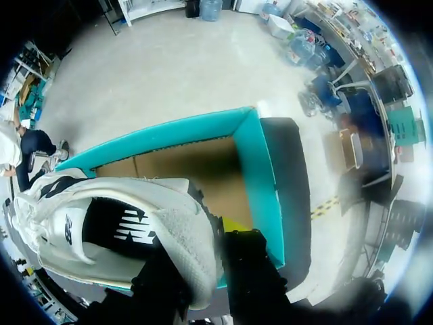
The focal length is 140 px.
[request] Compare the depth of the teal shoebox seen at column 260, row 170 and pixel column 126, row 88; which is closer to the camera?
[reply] The teal shoebox seen at column 260, row 170
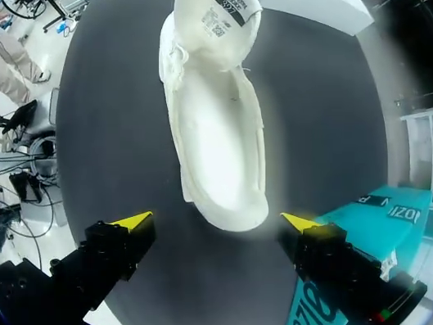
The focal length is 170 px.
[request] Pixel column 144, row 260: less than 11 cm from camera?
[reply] No
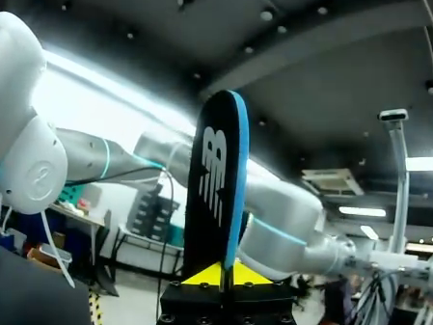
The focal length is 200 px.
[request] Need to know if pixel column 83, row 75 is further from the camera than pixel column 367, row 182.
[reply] No
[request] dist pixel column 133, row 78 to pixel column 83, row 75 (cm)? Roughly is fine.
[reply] 85 cm
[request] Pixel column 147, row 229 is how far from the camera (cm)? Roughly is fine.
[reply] 252 cm
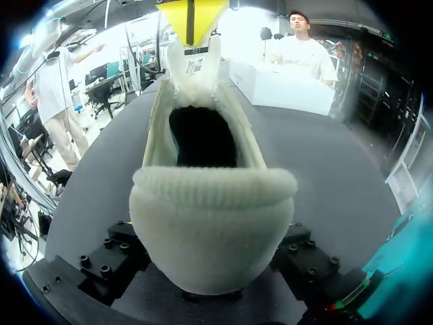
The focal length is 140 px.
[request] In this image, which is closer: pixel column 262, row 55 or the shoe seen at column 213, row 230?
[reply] The shoe seen at column 213, row 230
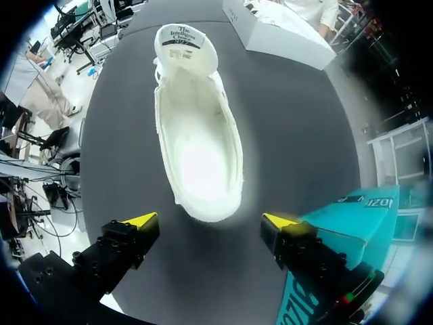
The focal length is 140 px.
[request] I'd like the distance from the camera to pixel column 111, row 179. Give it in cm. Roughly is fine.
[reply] 20 cm
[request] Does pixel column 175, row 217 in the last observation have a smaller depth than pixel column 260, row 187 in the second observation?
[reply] No
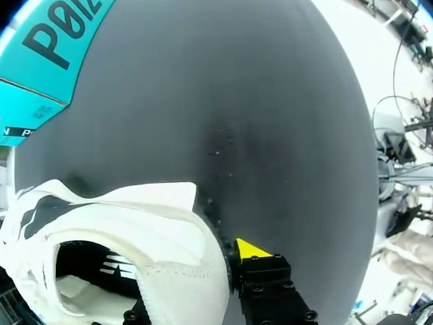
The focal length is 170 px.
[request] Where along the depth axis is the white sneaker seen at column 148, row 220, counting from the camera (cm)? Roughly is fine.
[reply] 7 cm
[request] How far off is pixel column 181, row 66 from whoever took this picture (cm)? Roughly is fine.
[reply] 16 cm
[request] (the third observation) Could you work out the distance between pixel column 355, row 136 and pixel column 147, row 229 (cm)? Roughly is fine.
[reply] 347 cm
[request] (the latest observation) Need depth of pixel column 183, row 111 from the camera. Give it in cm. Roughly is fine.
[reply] 15 cm
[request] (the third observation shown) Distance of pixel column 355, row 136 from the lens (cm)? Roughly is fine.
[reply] 276 cm
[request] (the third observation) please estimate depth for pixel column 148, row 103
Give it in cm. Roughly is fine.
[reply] 287 cm
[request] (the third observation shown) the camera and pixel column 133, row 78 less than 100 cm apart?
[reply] No
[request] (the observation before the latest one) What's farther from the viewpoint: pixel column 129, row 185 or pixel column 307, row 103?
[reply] Pixel column 307, row 103
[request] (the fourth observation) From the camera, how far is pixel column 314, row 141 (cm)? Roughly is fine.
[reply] 23 cm
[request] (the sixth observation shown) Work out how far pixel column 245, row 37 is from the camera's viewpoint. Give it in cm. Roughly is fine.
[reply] 16 cm
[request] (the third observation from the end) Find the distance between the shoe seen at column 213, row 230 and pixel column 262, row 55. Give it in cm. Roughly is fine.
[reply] 474 cm
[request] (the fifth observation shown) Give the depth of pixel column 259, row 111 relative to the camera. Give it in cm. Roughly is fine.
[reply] 24 cm
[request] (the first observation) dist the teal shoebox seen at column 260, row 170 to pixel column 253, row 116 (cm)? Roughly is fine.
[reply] 9 cm
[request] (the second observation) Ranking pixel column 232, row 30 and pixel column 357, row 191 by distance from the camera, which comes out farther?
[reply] Pixel column 357, row 191
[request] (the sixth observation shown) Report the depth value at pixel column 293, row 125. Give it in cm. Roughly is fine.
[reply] 15 cm
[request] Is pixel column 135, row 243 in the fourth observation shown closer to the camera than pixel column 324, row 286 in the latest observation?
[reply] Yes
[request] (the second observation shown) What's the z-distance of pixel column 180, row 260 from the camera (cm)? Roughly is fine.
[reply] 23 cm
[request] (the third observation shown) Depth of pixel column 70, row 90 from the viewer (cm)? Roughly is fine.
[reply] 246 cm
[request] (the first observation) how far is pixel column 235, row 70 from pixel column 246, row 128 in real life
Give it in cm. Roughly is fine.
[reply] 121 cm
